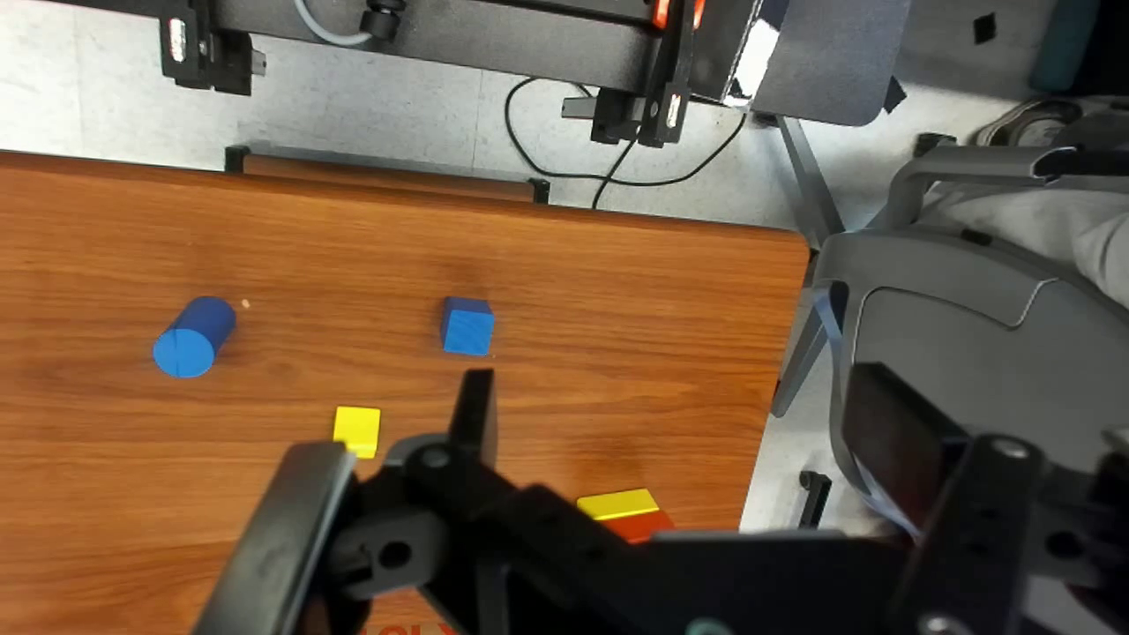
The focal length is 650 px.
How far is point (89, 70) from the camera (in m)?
1.005
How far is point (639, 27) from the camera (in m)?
0.427
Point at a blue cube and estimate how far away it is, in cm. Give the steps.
Position in the image: (468, 328)
Endpoints: (464, 354), (470, 299)
Size in the image = sqrt((470 - 464)**2 + (354 - 299)**2) = 55 px
True size ~ 3.7 cm
Distance = focal length * true size / size in the image = 650 * 3.7 / 55 = 43.7 cm
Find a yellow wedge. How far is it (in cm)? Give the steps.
Position in the image: (357, 429)
Endpoints: (332, 431), (379, 434)
Size in the image = sqrt((379 - 332)**2 + (434 - 431)**2) = 47 px
True size ~ 3.2 cm
Distance = focal length * true size / size in the image = 650 * 3.2 / 47 = 44.3 cm
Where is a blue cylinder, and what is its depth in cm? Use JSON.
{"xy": [197, 338], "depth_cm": 35.6}
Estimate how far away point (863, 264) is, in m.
0.822
